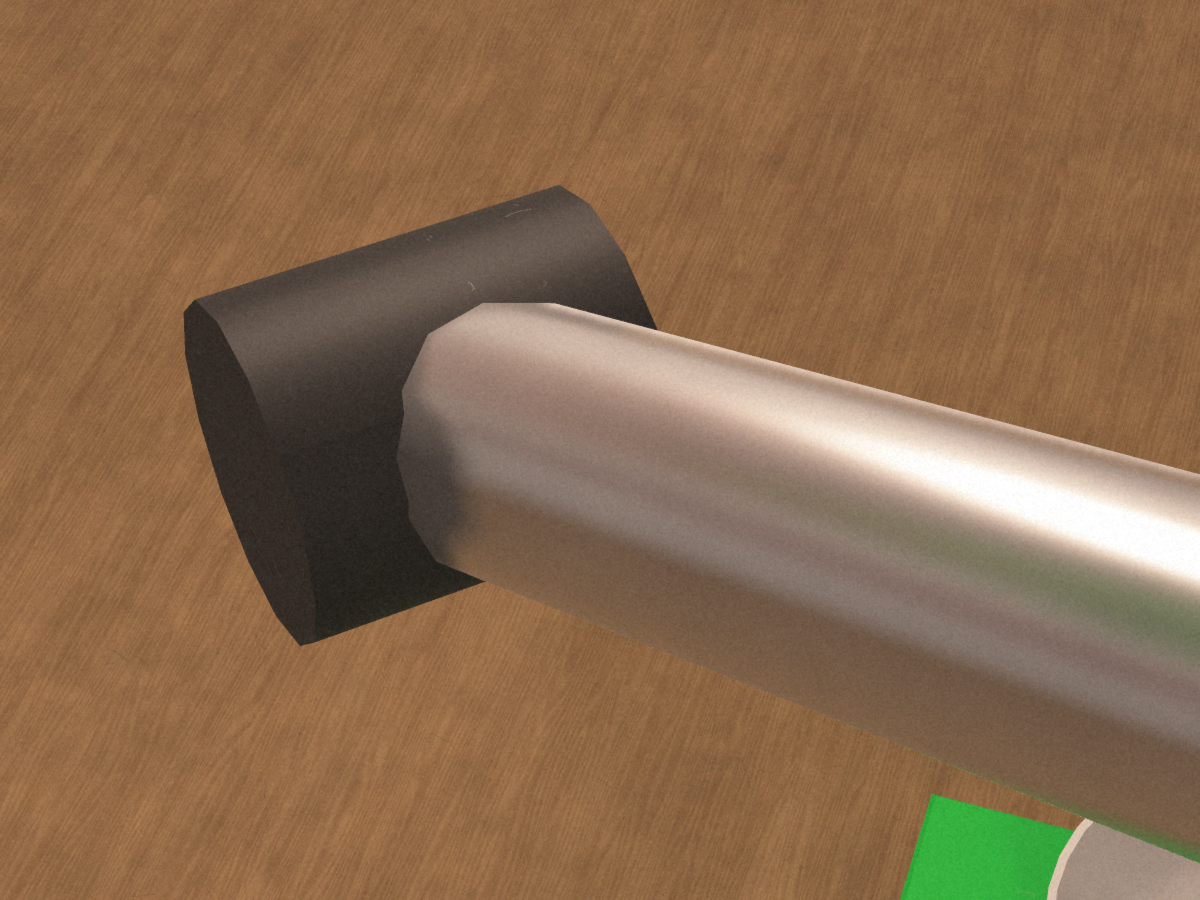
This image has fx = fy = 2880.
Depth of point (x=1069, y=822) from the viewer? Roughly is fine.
The depth of point (x=1069, y=822) is 2.03m.
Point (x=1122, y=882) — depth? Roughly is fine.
The depth of point (x=1122, y=882) is 1.02m.
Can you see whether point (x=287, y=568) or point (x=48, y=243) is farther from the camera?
Of point (x=287, y=568) and point (x=48, y=243), the camera is farther from point (x=48, y=243).
